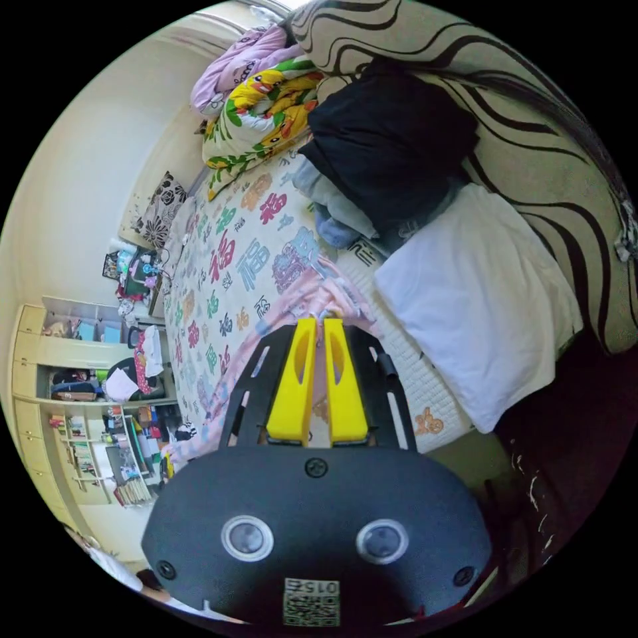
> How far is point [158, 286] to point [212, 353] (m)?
About 1.418 m, straight-line.
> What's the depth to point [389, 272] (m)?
Its depth is about 0.273 m.
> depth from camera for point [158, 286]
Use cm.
It's about 133.6 cm away.
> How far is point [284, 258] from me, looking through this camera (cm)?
That's 44.3 cm.
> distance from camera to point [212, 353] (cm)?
Somewhere near 59.9 cm.
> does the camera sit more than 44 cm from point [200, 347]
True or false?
true
